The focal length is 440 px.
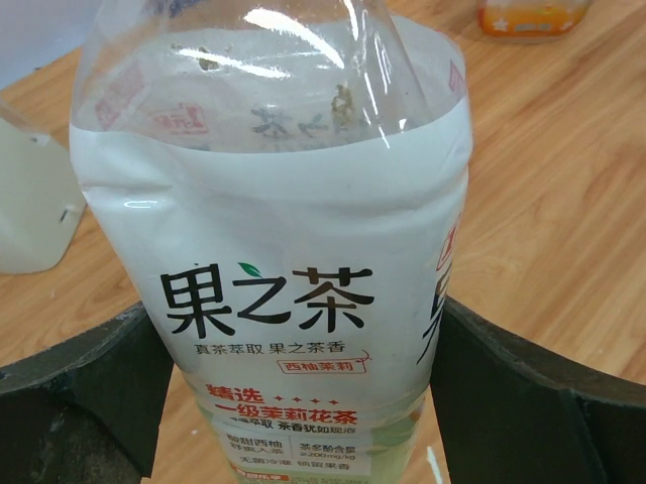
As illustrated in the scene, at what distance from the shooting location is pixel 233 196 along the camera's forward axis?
0.247 feet

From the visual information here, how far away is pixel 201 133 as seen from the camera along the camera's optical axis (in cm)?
7.5

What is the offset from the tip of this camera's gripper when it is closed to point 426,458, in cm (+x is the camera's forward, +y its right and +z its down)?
(12.8, 7.3, 11.9)

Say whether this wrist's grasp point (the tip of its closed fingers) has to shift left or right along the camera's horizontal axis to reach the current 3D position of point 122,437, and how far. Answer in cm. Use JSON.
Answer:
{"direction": "left", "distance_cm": 3.8}

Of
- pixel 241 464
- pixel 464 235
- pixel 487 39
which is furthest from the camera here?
pixel 487 39

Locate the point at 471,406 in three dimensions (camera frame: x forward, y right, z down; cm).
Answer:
(10.6, 3.6, 4.0)

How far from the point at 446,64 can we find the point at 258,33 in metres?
0.038

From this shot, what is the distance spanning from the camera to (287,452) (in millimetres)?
135

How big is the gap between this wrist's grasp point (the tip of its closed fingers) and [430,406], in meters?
0.188

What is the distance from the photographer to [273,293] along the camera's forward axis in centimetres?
9.0

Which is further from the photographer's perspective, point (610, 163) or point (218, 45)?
point (610, 163)

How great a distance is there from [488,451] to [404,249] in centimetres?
5.2

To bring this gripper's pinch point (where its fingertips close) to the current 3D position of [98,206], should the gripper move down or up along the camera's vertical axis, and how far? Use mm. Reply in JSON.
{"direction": "up", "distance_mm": 26}

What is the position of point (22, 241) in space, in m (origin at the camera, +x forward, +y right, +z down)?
(0.335, -0.238, 0.000)

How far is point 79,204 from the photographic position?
0.388 meters

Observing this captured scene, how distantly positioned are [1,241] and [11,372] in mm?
320

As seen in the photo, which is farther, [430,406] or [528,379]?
[430,406]

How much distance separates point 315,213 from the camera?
76mm

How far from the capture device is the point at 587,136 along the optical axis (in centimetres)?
40.0

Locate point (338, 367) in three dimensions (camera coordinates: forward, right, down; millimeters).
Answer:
(105, 4, 30)

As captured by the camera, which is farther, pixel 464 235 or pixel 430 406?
pixel 464 235

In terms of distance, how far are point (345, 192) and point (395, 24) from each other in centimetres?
4.5

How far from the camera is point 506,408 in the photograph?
3.52 inches

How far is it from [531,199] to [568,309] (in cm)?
9.8

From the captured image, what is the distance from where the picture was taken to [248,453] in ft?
0.449

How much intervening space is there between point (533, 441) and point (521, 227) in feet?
1.011

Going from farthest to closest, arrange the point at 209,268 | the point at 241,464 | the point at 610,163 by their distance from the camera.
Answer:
the point at 610,163 > the point at 241,464 > the point at 209,268
